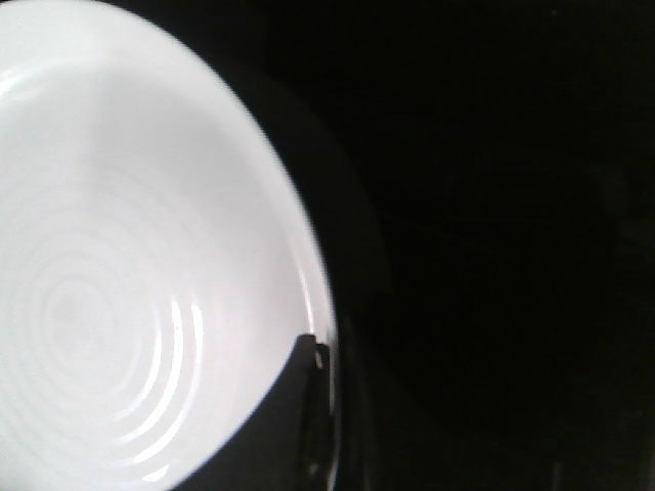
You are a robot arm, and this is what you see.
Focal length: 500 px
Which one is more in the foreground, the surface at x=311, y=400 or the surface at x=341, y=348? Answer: The closer one is the surface at x=311, y=400.
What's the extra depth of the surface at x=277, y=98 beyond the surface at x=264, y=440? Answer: 71 millimeters farther.
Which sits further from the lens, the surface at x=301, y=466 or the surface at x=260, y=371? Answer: The surface at x=260, y=371, I'd say.
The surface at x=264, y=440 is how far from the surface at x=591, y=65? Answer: Around 103 millimeters, point to point.
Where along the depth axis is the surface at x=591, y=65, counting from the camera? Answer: The camera is 113 millimeters from the surface at x=591, y=65.
